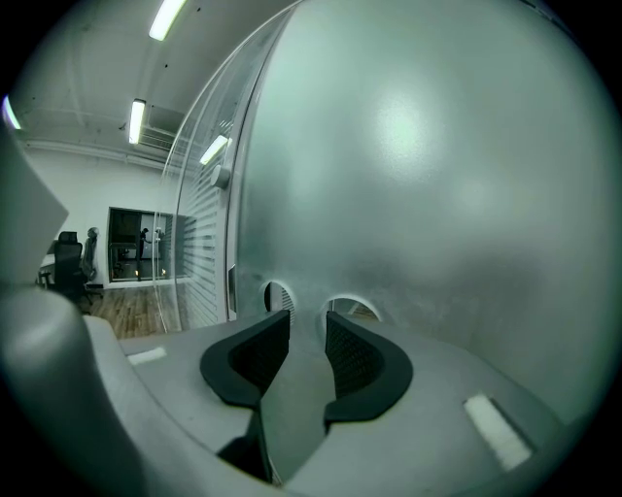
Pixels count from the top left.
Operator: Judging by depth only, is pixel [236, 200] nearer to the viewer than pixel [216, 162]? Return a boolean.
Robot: True
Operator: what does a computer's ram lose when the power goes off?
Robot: the data stored in it
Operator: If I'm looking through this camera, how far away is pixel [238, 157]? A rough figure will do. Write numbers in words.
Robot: One hundred sixty-two millimetres.
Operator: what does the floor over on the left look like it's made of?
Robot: wood or wood-look planks
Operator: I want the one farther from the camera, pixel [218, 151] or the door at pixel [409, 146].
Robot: Pixel [218, 151].
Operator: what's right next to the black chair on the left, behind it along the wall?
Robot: a dark window or glass opening in the white wall is next to it.
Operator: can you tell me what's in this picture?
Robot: a fisheye view past a gripper's dark jaws toward a big frosted panel, with an office-like room and ceiling lights off to the left.
